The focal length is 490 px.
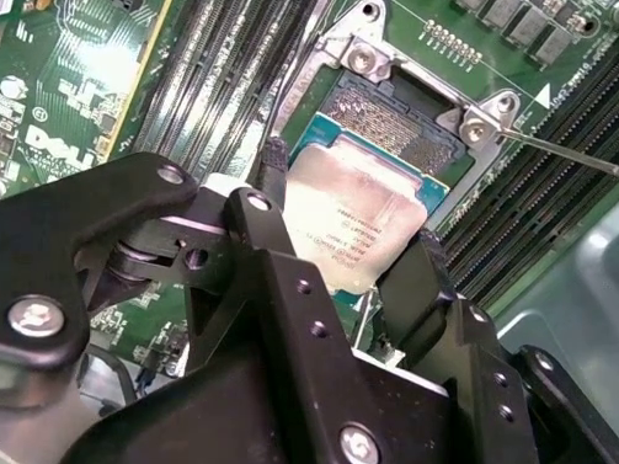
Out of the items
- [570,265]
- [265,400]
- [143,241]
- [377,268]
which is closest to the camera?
[265,400]

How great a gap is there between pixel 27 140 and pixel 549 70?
18.5cm

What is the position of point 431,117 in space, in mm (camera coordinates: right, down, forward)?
(42, -40, 171)

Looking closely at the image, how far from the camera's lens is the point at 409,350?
0.127m

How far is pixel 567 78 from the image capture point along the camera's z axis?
0.537ft

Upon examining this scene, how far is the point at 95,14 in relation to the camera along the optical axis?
0.157 metres

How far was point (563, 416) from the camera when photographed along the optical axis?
3.89 inches

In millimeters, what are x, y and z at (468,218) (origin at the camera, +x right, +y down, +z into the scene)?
(61, -5, 190)

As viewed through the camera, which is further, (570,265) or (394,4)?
(570,265)

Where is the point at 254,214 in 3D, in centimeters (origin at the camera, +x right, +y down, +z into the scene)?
(-1.2, -0.4, 10.5)

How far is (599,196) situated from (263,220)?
0.468 ft

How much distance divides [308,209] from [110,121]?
8.5 cm

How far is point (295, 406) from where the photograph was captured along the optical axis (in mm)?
64

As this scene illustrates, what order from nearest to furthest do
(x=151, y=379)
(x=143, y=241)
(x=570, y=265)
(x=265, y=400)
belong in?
(x=265, y=400) < (x=143, y=241) < (x=570, y=265) < (x=151, y=379)

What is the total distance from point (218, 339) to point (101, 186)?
3.6 cm

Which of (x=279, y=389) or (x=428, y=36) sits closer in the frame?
(x=279, y=389)

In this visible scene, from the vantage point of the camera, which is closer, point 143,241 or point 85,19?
point 143,241

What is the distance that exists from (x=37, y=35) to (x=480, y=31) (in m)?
0.144

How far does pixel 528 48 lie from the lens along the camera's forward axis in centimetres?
15.7

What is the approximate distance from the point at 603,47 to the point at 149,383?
227 mm

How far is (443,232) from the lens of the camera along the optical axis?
0.194m

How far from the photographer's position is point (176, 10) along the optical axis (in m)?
0.136

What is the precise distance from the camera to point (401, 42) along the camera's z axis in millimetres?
159
